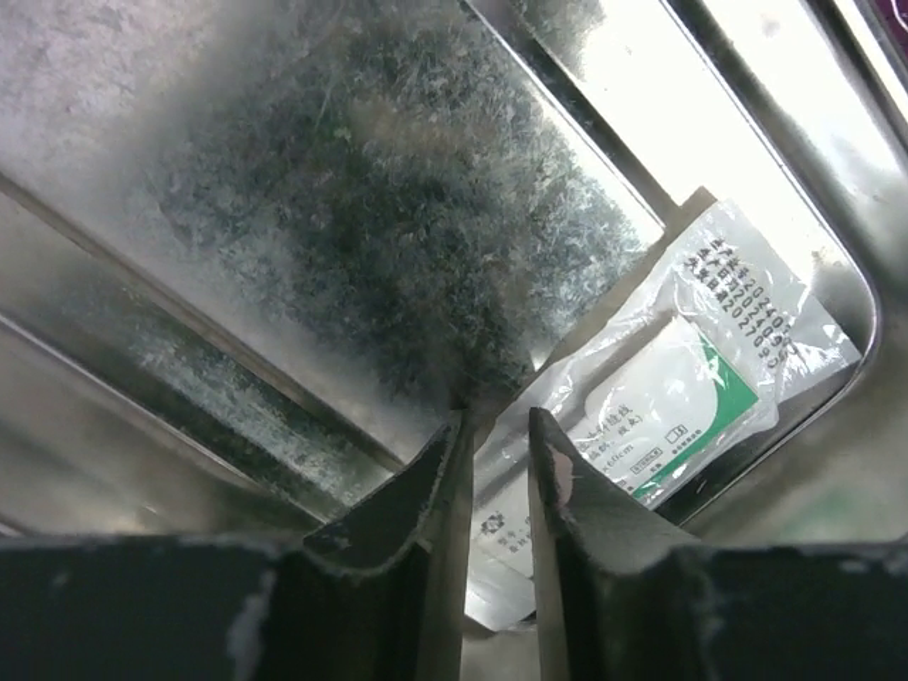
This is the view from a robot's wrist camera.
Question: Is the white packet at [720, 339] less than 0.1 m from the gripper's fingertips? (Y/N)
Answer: Y.

